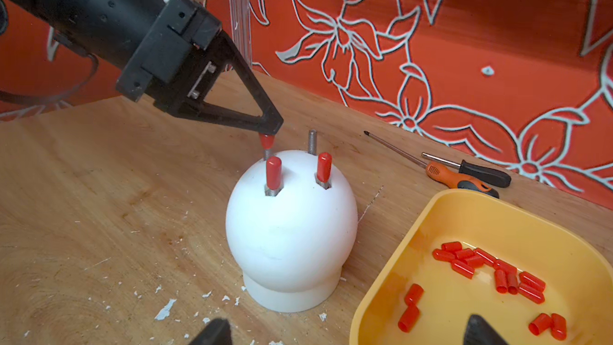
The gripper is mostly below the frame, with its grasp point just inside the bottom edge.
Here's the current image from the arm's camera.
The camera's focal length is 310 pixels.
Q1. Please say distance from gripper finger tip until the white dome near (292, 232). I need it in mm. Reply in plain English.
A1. The separation between the fingertips and the white dome near (292, 232) measures 148 mm.

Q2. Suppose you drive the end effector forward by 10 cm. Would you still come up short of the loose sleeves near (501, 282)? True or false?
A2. true

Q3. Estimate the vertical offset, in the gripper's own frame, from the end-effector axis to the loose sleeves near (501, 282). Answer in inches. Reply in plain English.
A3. The gripper's vertical error to the loose sleeves near (501, 282), expressed in its own frame, is 6.4 in down.

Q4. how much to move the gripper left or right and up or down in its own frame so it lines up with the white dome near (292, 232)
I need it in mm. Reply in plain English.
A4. In the gripper frame, pointing the fingers straight at the white dome near (292, 232) calls for a shift of 44 mm left and 66 mm down.

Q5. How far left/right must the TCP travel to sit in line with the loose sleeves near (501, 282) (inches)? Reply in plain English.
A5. Centering the tool tip on the loose sleeves near (501, 282) calls for a sideways translation of 6.2 in right.

